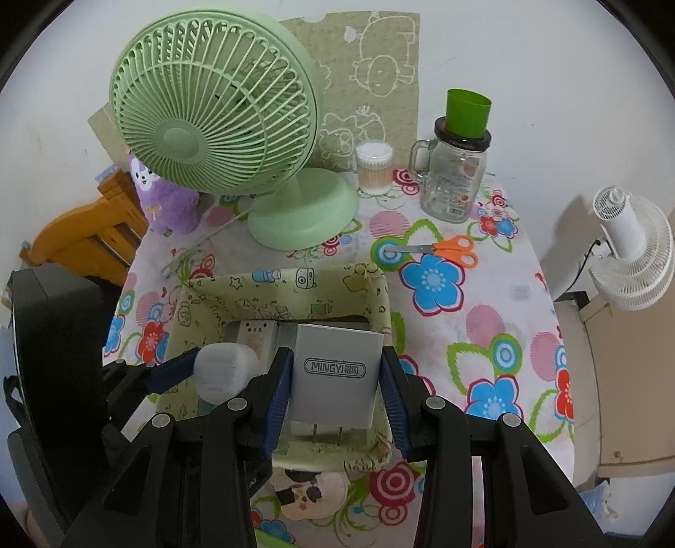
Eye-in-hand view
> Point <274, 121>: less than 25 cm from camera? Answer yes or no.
Yes.
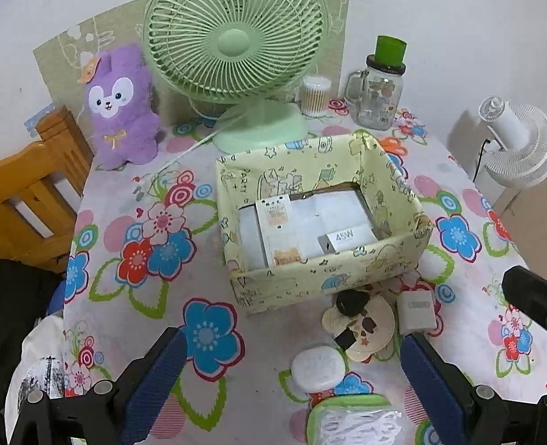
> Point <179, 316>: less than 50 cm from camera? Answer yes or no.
Yes.
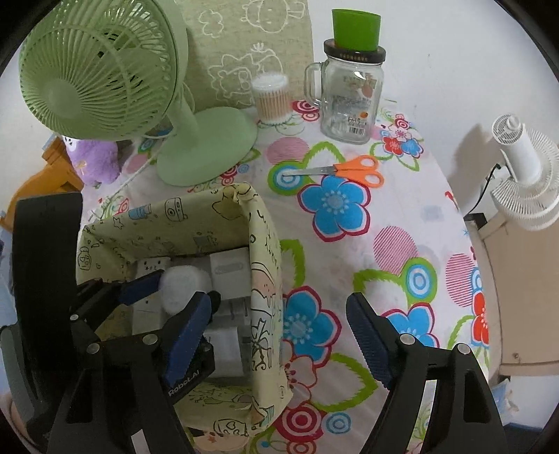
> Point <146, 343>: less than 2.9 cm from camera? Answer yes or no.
No.
